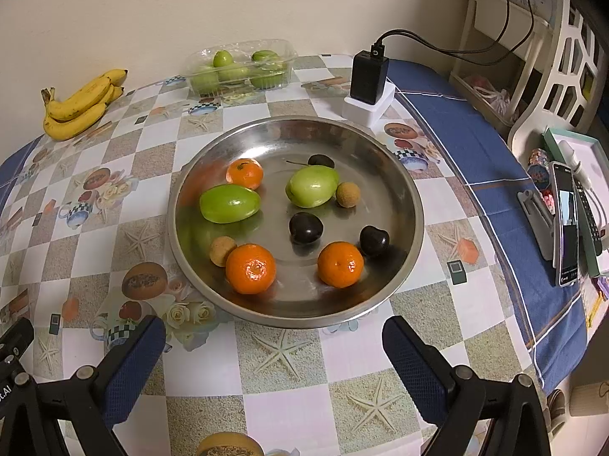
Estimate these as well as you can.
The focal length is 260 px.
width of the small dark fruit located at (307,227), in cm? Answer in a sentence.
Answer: From the image, the width of the small dark fruit located at (307,227) is estimated at 3.0 cm.
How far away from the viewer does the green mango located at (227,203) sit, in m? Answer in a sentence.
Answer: In this image, the depth of the green mango located at (227,203) is roughly 0.228 m.
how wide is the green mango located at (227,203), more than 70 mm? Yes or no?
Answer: No.
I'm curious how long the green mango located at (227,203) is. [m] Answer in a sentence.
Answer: The estimate for the length of the green mango located at (227,203) is 0.056 m.
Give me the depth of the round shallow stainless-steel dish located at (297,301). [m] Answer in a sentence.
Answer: The depth of the round shallow stainless-steel dish located at (297,301) is 0.209 m.
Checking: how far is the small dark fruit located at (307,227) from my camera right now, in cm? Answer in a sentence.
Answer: The small dark fruit located at (307,227) is at a depth of 21.6 cm.
